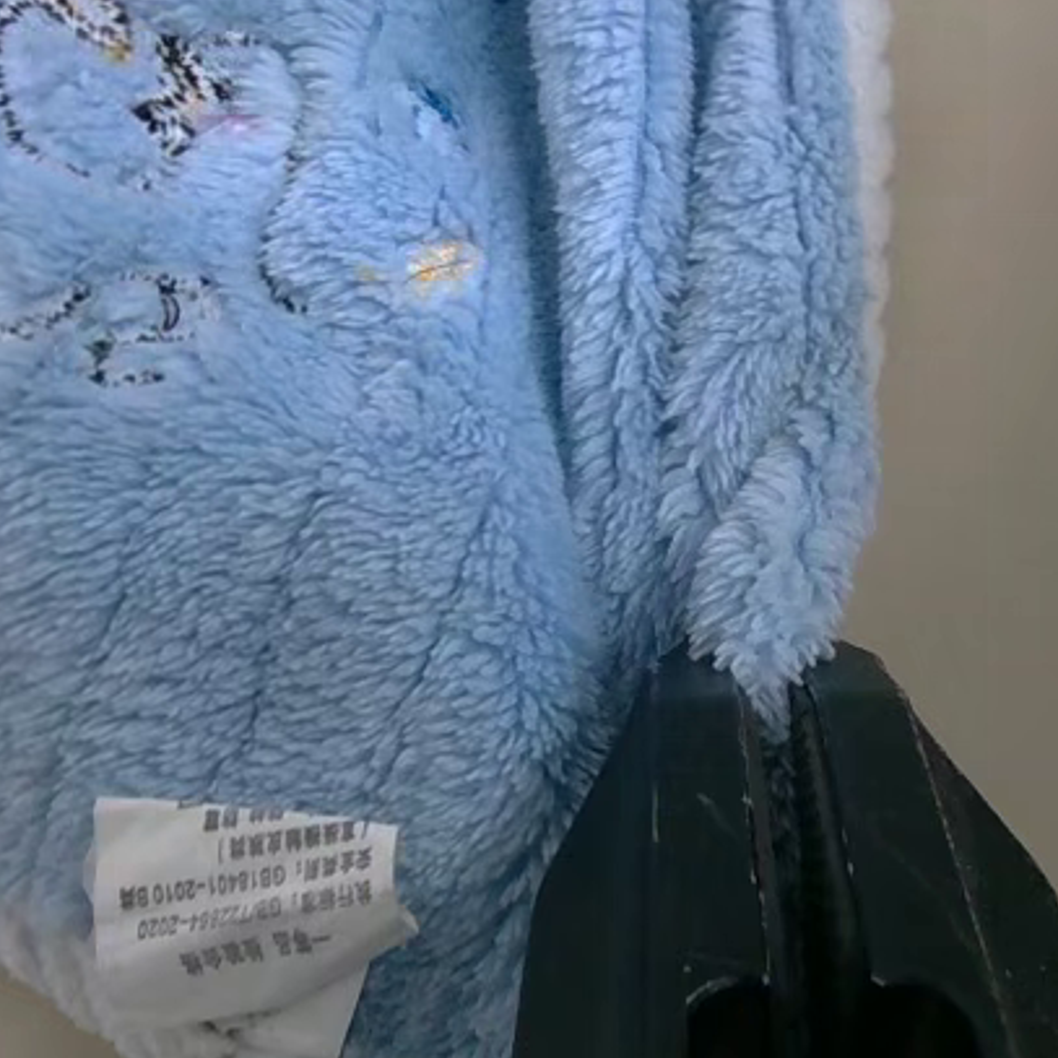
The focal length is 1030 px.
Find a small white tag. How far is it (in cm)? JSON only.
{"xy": [243, 918], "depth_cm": 7.9}
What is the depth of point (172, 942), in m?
0.078
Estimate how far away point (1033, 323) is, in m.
0.098
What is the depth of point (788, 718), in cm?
8.0
